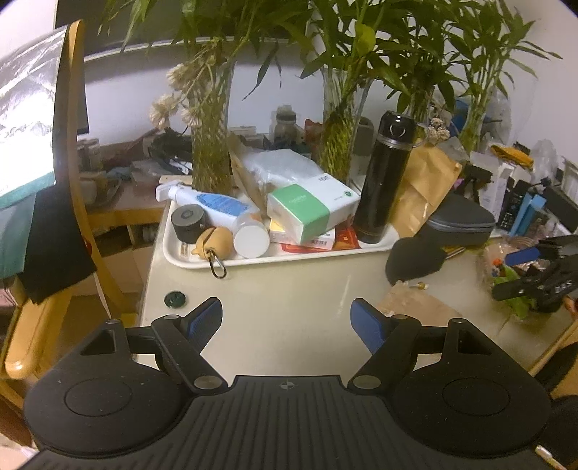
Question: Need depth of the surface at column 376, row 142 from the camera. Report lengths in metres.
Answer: Maybe 0.402 metres.

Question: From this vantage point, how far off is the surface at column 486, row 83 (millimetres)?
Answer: Roughly 504 millimetres from the viewpoint.

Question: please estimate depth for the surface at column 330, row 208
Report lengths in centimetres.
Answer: Close to 41.4 centimetres.

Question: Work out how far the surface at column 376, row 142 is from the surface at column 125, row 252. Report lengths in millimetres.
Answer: I get 752 millimetres.

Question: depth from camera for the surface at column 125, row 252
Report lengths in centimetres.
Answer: It's about 72.9 centimetres away.

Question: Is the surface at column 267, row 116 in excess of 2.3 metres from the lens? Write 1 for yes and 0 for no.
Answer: 0

